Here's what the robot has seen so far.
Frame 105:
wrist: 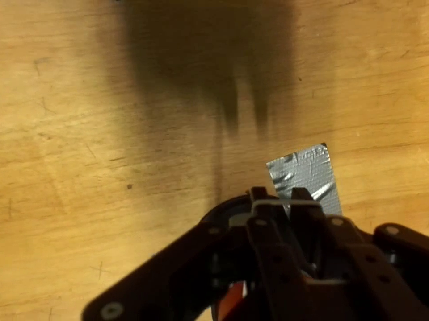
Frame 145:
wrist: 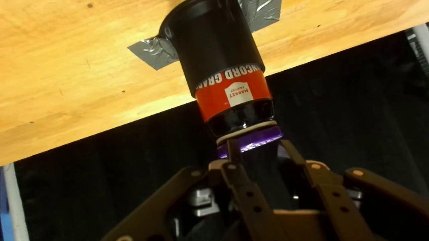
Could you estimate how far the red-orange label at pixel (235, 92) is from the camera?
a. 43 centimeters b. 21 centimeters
b
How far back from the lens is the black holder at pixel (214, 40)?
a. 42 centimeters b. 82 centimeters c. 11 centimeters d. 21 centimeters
d
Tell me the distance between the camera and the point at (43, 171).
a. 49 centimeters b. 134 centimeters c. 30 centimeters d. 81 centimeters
d
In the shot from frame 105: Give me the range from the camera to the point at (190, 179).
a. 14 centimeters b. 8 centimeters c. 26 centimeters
c
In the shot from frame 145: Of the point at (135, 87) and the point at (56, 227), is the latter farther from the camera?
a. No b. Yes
b
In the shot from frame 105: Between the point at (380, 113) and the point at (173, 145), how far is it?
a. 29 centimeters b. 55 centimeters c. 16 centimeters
c
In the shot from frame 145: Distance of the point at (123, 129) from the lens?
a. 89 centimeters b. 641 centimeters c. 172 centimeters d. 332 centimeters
a
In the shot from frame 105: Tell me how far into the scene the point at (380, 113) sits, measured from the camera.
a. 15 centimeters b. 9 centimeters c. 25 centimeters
c
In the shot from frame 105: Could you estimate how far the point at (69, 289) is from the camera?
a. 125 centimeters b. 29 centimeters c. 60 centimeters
b
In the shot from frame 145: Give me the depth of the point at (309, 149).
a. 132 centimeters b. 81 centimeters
b
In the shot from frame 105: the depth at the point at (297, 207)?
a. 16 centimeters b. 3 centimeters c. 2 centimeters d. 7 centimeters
a
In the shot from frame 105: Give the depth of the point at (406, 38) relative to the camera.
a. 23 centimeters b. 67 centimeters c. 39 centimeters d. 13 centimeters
a
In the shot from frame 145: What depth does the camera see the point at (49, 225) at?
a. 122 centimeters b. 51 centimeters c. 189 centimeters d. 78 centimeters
d
